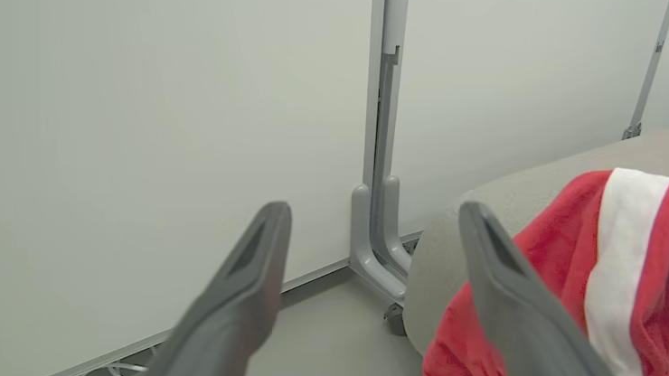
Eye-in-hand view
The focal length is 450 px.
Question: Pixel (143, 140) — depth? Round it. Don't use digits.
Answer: Sixty-one centimetres.

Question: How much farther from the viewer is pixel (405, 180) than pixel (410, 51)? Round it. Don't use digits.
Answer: Thirteen centimetres.

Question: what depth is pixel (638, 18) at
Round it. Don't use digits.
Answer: One hundred fourteen centimetres.

